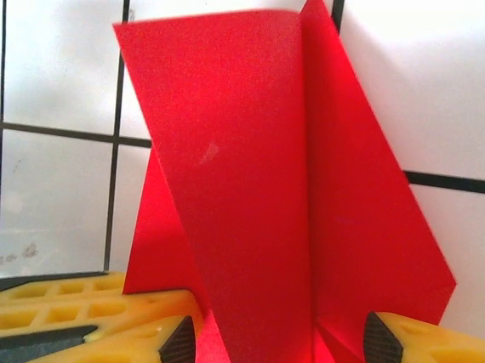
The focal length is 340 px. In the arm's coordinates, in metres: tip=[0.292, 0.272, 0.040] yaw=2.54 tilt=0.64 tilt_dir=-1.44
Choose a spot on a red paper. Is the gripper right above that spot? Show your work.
Red paper: at (305, 235)
Spot straight below the gripper: (304, 312)
Offset right in the image ≈ 0.001 m
Offset up in the image ≈ 0.025 m
Image right, in the arm's axes = (cos(yaw), sin(yaw)) = (cos(2.54), sin(2.54)) = (-0.824, 0.566)
Image up, in the arm's axes = (-sin(yaw), cos(yaw)) = (-0.566, -0.824)
Move = offset right × image right + offset up × image up = 0.001 × (-0.824, 0.566) + 0.025 × (-0.566, -0.824) = (-0.015, -0.020) m
Target = tip + move = (0.292, 0.272) + (-0.015, -0.020) = (0.277, 0.252) m
Length of the move = √((-0.015)² + (-0.020)²) = 0.025 m
Lined up (within 0.02 m)? 0.025 ≥ 0.02, so no
